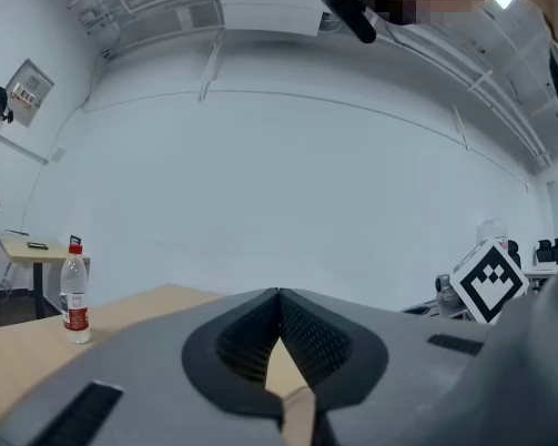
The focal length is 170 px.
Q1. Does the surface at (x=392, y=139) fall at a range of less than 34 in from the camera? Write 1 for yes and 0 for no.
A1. 0

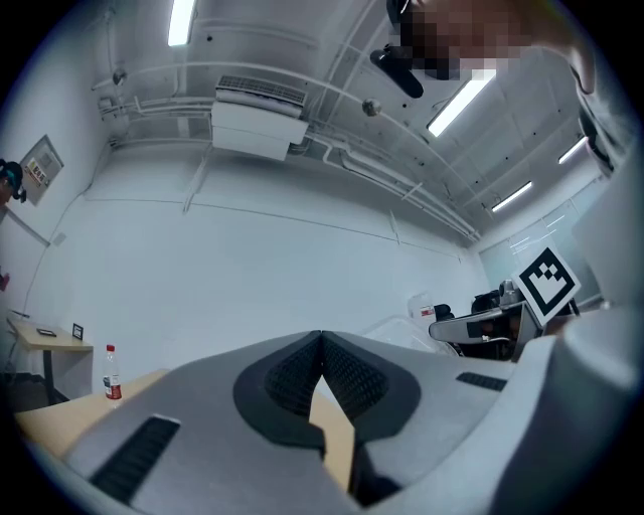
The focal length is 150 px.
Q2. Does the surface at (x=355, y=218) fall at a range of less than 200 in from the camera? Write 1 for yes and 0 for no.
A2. 1

